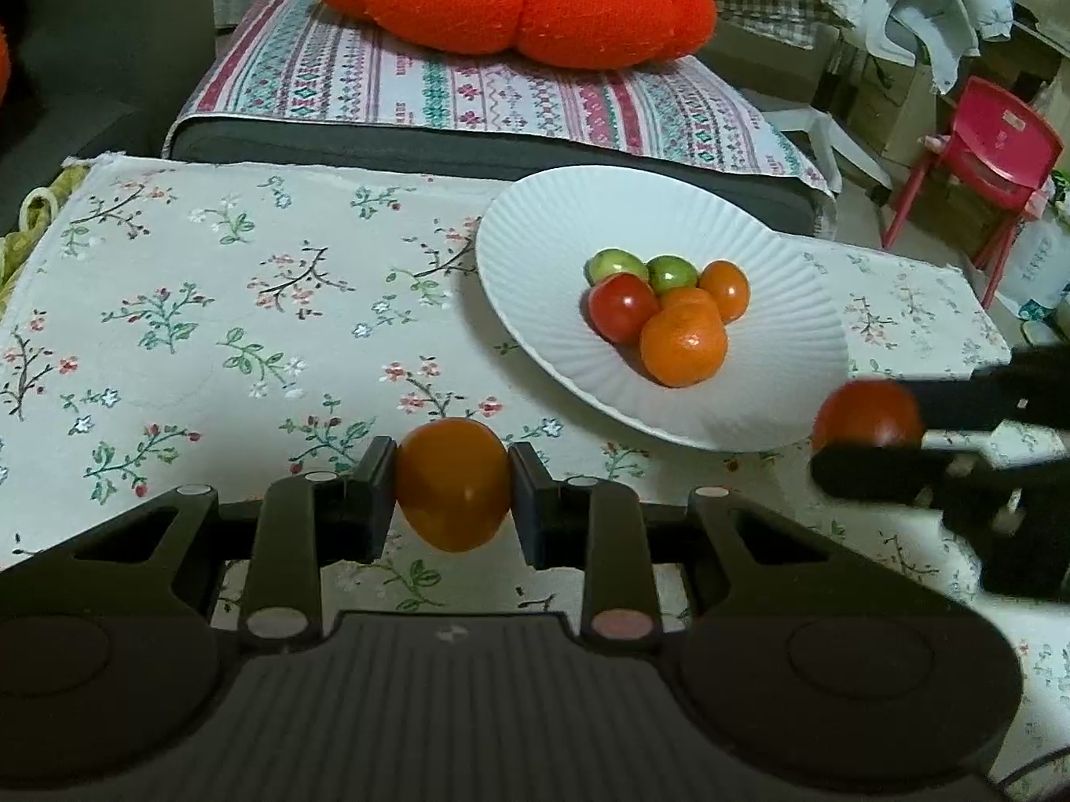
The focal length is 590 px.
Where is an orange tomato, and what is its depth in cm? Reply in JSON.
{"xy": [453, 482], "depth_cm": 13.9}
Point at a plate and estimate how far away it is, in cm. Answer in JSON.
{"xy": [766, 410], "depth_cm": 25.5}
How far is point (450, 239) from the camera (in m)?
0.351
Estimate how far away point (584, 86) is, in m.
0.438
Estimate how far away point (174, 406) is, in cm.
24.2
